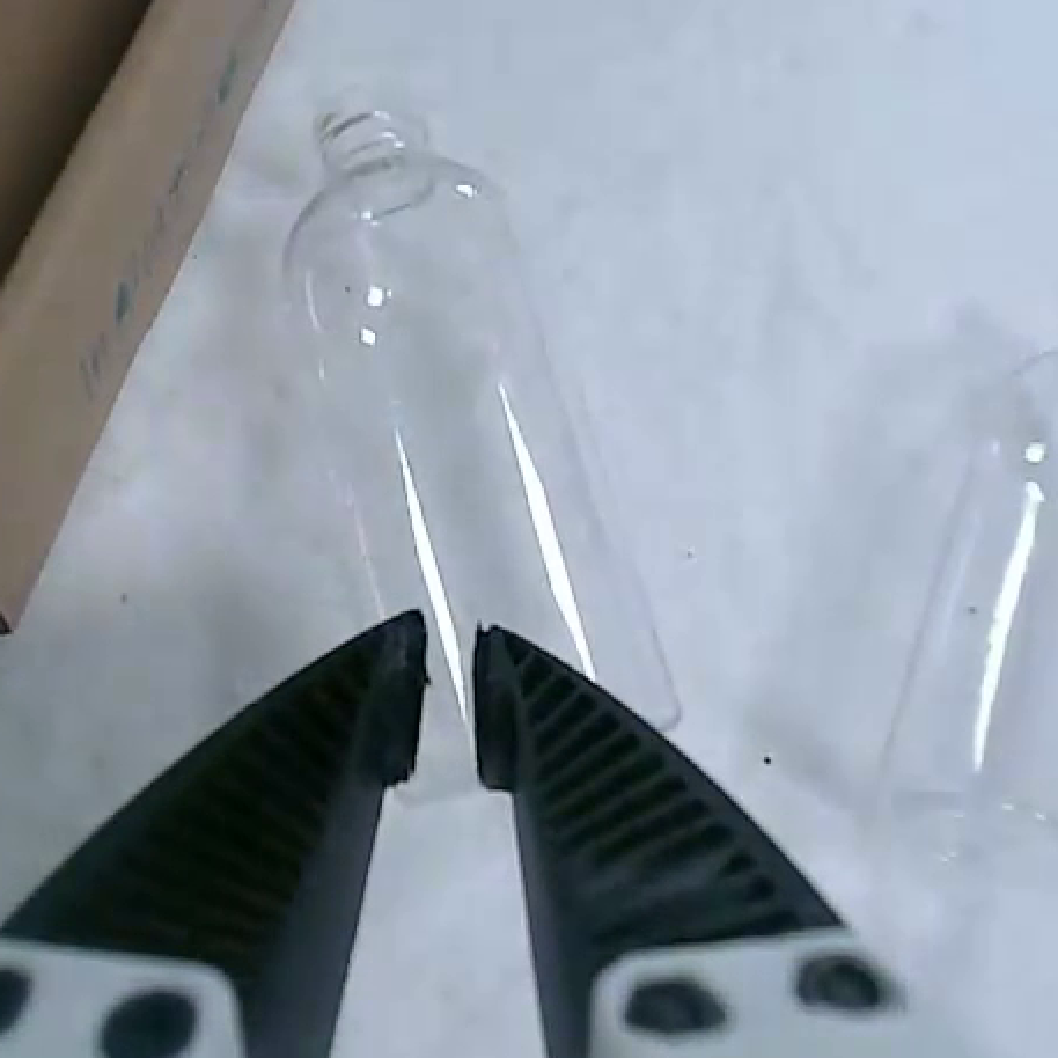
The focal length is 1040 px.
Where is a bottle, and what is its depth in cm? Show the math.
Position in the image: (471, 494)
Edges: (334, 471), (560, 401)
Size in the image = √((560 - 334)² + (471 - 401)²) = 237 px
Real size ≈ 4.5 cm
Depth = focal length × real size / size in the image = 1040 × 4.5 / 237 = 19.7 cm
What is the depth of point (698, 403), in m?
0.208
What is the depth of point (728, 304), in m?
0.218
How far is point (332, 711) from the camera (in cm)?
11.8
